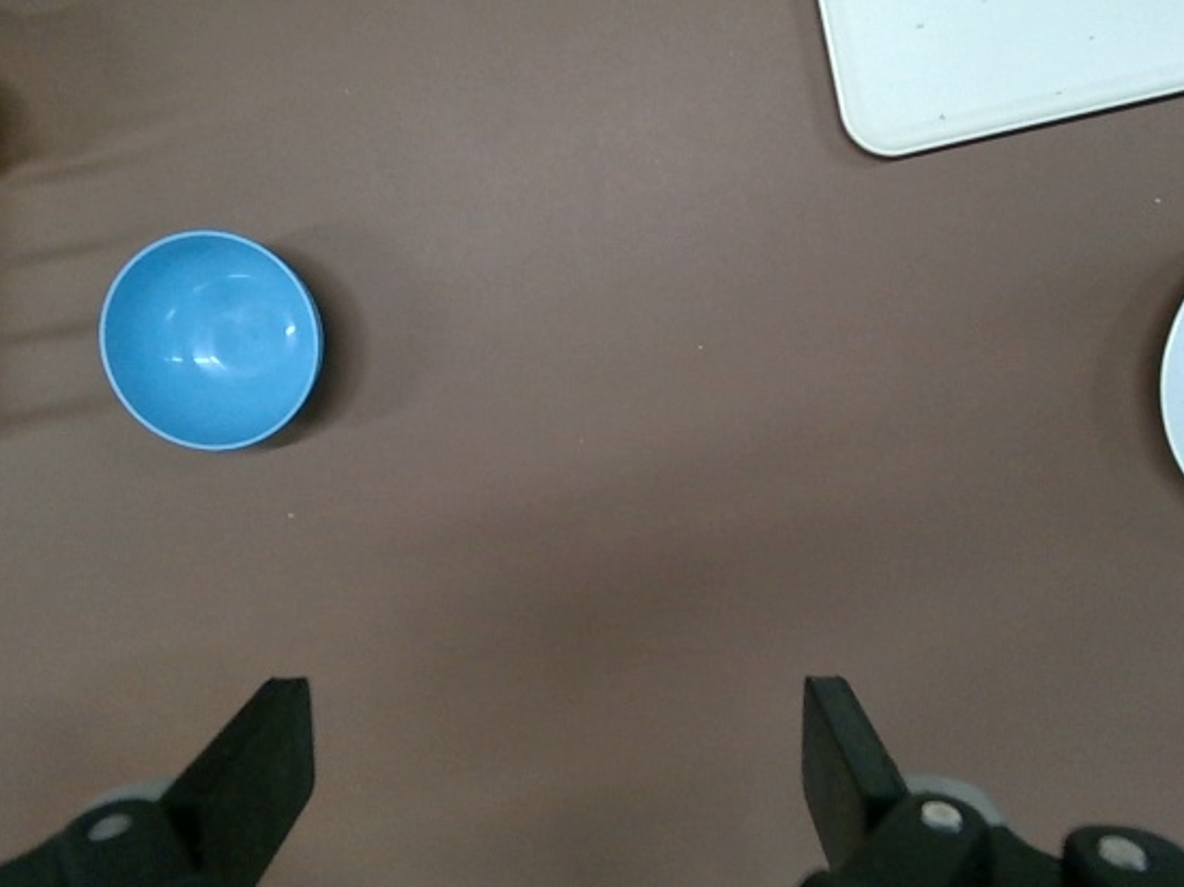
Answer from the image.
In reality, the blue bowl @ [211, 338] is 13.5 centimetres wide.
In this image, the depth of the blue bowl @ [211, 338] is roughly 54.7 centimetres.
